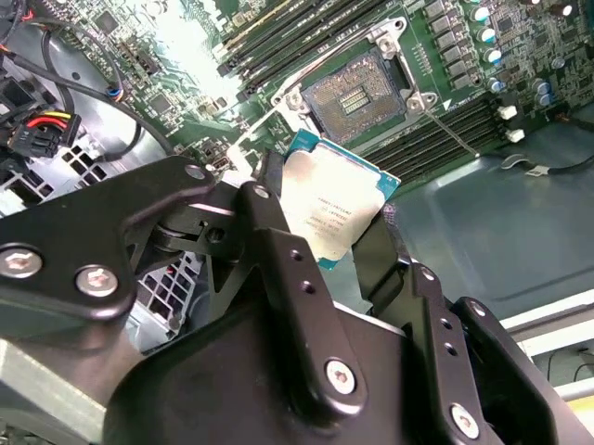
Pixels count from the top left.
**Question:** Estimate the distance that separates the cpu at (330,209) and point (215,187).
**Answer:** about 5.3 centimetres

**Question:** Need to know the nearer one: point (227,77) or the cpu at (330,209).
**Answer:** the cpu at (330,209)

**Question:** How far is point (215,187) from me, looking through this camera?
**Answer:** about 11.1 centimetres

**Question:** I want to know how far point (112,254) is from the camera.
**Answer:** about 6.7 centimetres

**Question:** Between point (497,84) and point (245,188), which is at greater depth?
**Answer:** point (497,84)

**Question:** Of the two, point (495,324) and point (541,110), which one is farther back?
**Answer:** point (541,110)

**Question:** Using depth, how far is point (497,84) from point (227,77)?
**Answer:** about 18.1 centimetres

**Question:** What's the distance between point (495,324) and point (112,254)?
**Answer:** about 10.4 centimetres

